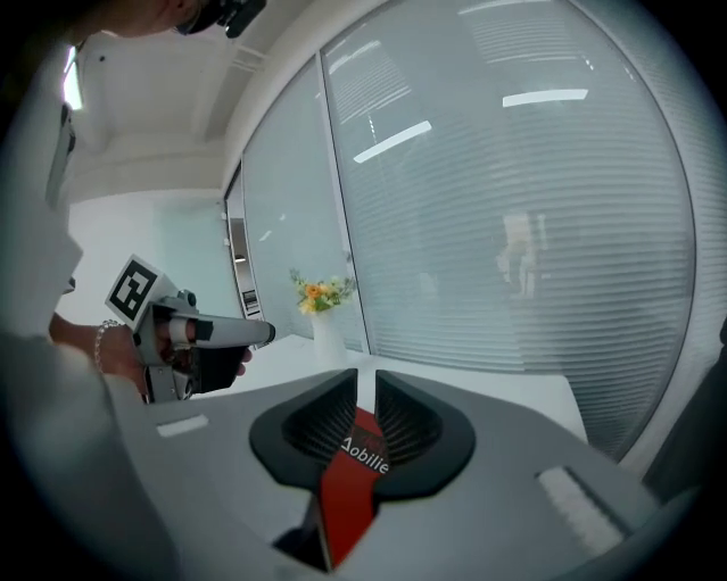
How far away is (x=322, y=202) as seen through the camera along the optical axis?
636 millimetres

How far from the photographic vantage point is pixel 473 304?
15.69 inches

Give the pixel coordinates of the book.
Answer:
(345, 488)

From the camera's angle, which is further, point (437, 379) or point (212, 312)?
point (212, 312)

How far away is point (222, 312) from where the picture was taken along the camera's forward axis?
180.7cm

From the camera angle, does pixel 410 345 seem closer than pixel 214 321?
No

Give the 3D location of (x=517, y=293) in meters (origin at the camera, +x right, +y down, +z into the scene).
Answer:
(0.363, 0.011, 0.325)

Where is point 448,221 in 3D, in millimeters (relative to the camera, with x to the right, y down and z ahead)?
(218, -177, 392)

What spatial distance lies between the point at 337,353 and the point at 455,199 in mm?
510

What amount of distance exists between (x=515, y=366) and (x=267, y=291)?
4.477ft

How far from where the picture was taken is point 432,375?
44.1 cm

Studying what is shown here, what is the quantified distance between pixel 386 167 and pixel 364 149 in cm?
12.0

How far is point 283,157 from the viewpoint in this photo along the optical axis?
0.75 metres

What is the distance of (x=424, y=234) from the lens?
17.40 inches

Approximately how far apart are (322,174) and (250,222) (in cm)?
90.3

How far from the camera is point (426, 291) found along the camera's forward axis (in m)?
0.48

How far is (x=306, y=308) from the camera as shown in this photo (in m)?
0.45

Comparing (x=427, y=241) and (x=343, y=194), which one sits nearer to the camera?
(x=427, y=241)
